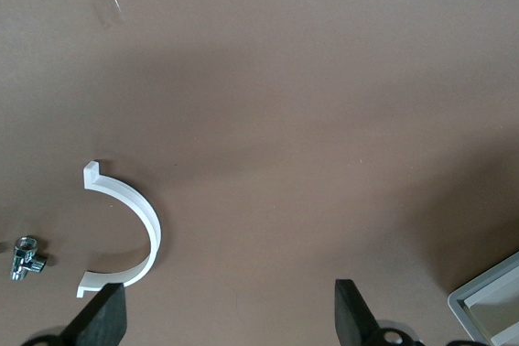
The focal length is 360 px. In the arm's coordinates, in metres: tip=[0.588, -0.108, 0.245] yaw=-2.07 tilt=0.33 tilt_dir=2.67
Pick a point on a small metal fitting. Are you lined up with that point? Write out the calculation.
Small metal fitting: pixel (27, 257)
Where the gripper would land: (241, 120)
Gap right in the image ≈ -0.275 m
Gap up in the image ≈ -0.168 m
Image right, in the arm's axes = (cos(yaw), sin(yaw)) = (cos(-2.07), sin(-2.07)) = (-0.479, -0.878)
Image up, in the arm's axes = (-sin(yaw), cos(yaw)) = (0.878, -0.479)
Move = gap right · image right + gap up · image up = -0.275 · (-0.479, -0.878) + (-0.168) · (0.878, -0.479) = (-0.016, 0.322) m
Goal = tip + move = (0.588, -0.108) + (-0.016, 0.322) = (0.572, 0.214) m
Distance to move = √((-0.016)² + 0.322²) = 0.322 m
Lined up (within 0.02 m)? 0.322 ≥ 0.02, so no
